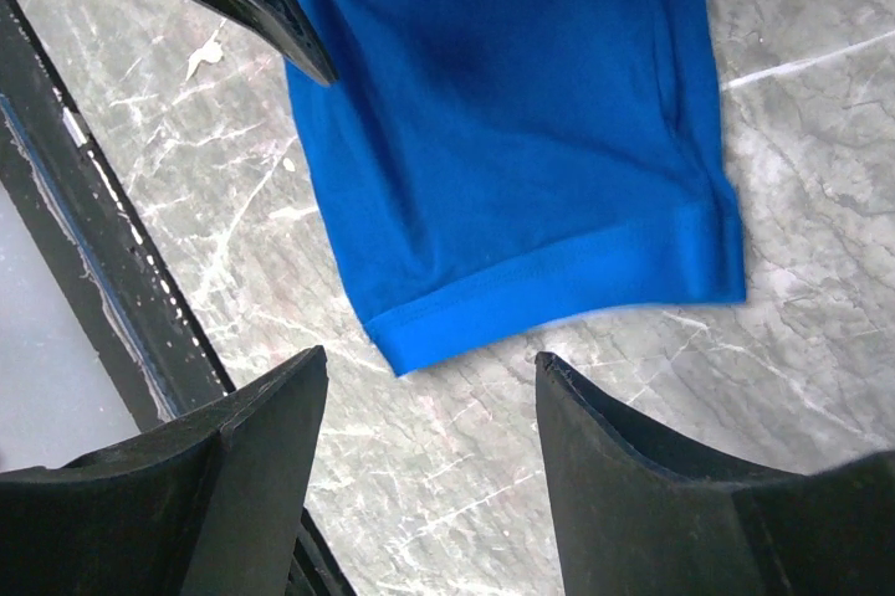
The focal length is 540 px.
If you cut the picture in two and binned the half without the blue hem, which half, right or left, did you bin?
left
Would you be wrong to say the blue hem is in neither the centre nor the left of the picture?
no
